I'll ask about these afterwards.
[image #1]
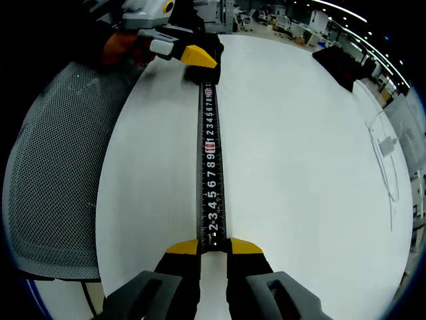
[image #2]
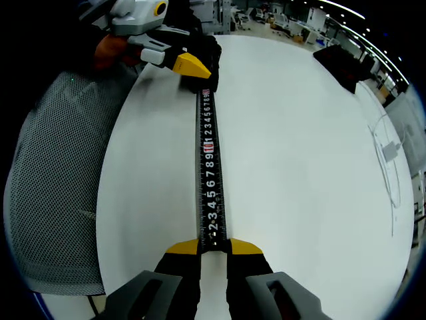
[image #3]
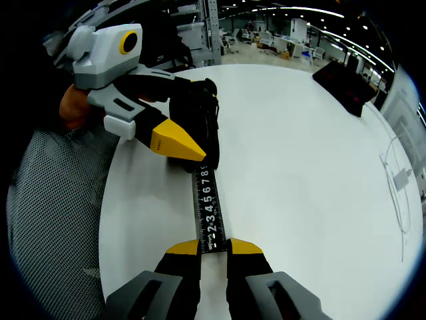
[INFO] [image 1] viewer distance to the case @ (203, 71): 18.9 centimeters.
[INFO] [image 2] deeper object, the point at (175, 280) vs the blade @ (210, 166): The blade @ (210, 166).
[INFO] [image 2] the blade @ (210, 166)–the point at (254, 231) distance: 7.7 centimeters.
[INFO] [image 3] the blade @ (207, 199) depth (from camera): 12.3 centimeters.
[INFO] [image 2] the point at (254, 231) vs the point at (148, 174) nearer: The point at (254, 231).
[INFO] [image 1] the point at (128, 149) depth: 16.3 centimeters.
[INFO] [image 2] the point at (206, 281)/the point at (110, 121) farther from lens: The point at (110, 121).
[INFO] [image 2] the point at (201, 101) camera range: 17.1 centimeters.
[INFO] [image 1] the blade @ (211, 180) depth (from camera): 12.4 centimeters.
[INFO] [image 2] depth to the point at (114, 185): 14.9 centimeters.
